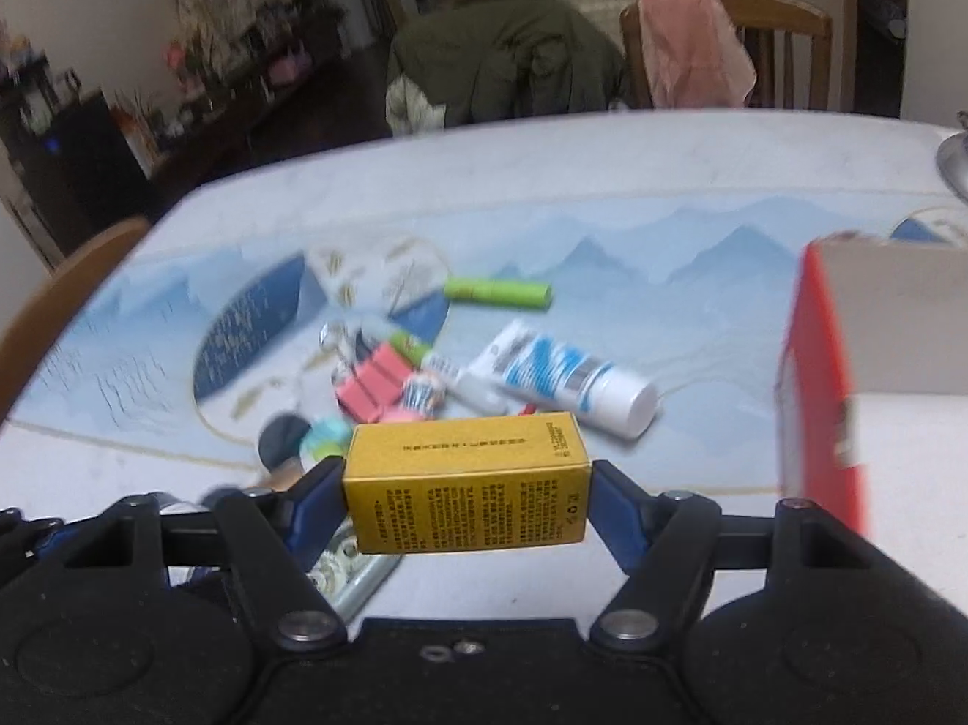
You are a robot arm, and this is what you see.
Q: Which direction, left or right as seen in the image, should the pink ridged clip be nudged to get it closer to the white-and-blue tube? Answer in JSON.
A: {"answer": "right"}
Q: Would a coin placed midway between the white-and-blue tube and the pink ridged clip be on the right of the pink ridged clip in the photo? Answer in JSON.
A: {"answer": "yes"}
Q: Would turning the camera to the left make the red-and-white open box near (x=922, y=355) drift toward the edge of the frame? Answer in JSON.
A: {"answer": "yes"}
